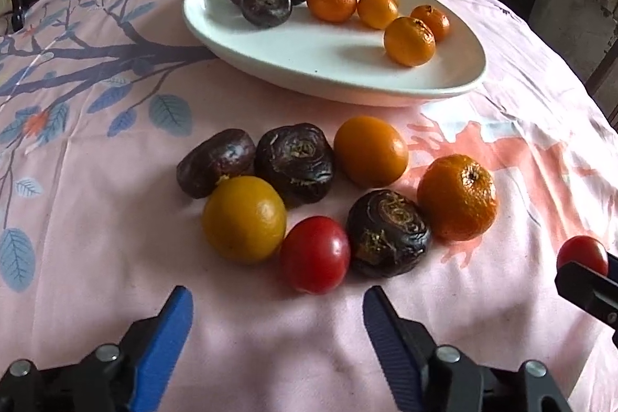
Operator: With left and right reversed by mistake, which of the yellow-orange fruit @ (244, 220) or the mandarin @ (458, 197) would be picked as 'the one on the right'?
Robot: the yellow-orange fruit
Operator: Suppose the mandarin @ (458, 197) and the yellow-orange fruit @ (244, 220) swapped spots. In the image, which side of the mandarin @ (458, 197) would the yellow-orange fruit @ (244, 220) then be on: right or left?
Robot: right
